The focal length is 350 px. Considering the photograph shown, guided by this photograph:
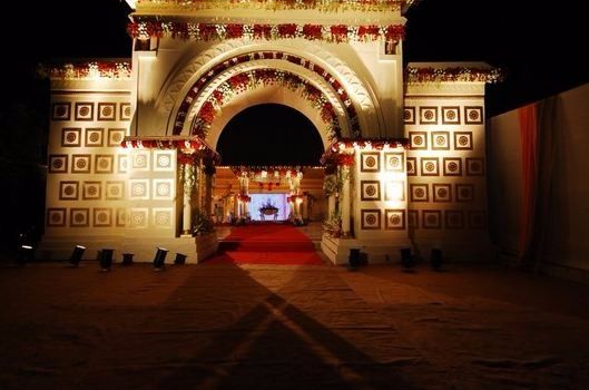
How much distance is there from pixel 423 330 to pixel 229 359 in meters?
2.56

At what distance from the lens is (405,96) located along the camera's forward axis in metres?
11.0

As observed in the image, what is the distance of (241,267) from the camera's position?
9092 mm

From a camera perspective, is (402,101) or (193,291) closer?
(193,291)

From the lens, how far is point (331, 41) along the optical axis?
10387 millimetres

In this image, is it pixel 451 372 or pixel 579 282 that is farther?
pixel 579 282

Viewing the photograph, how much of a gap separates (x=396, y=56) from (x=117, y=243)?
9901 mm

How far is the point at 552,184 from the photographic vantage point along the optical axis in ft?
29.2

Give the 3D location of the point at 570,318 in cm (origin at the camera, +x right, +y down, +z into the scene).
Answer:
(408, 182, 536)

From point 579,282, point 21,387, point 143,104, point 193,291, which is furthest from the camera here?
point 143,104

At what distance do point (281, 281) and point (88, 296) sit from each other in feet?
11.9

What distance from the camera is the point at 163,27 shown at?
10.0 meters

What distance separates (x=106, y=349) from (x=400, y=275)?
6.44 m

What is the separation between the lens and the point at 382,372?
3464 millimetres

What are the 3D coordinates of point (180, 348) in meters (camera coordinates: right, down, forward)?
(-1.28, 1.72, 3.96)

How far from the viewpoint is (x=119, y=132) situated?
420 inches

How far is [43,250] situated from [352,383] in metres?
10.5

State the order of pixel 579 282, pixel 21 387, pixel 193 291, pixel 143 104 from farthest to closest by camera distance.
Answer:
pixel 143 104 → pixel 579 282 → pixel 193 291 → pixel 21 387

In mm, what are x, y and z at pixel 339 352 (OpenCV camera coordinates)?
(485, 1727, 3912)

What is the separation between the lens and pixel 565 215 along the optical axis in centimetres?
860

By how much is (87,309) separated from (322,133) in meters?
9.26

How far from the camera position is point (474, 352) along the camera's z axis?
13.1 feet

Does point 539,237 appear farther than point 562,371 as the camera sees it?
Yes
